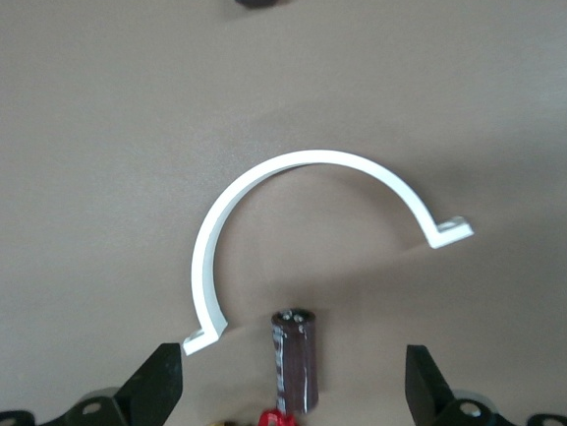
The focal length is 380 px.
Q: Is the brown electrolytic capacitor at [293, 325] to the left or right of the white curved bracket in the image?
A) left B) right
A: A
Q: To get the brown electrolytic capacitor onto the white curved bracket, is the required image direction down or up?
A) up B) down
A: A
